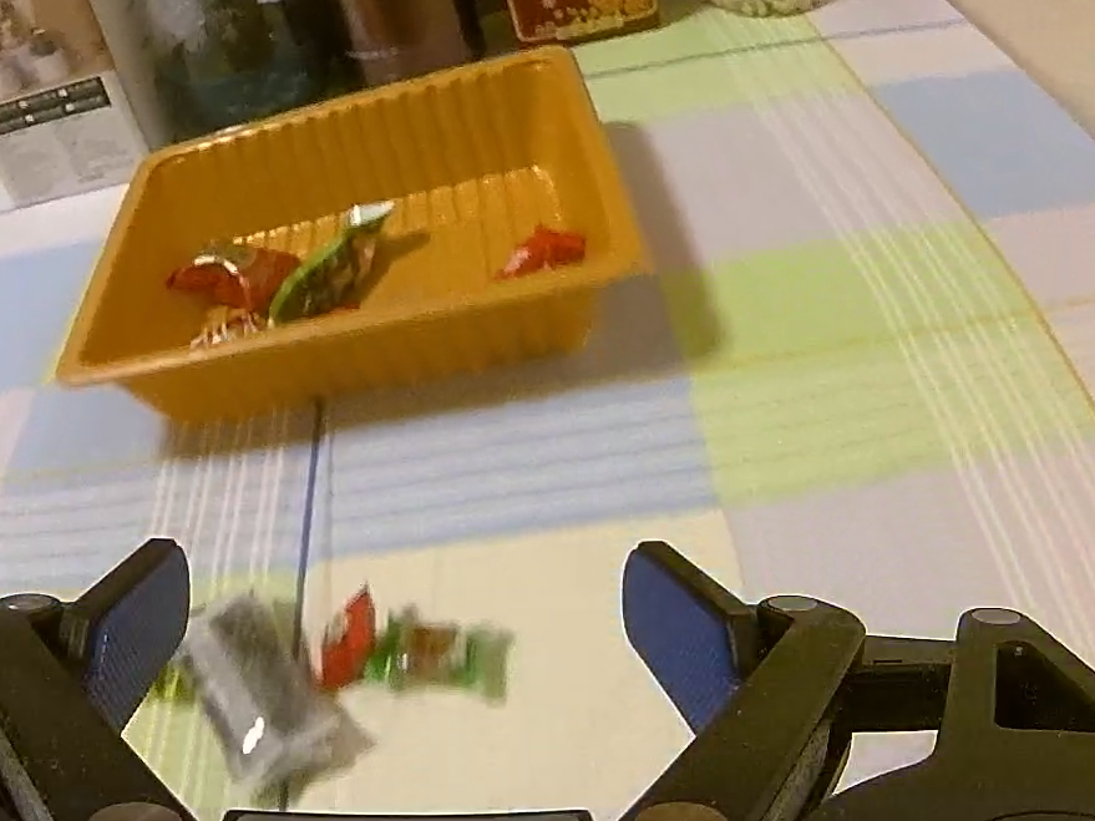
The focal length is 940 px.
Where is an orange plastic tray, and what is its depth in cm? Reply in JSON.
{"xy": [360, 364], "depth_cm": 42.6}
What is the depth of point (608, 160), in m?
0.425
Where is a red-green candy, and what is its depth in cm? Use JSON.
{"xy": [410, 650], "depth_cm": 32.8}
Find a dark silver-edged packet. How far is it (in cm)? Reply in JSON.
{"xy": [267, 694], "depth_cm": 31.3}
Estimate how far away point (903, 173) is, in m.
0.457
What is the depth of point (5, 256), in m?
0.644
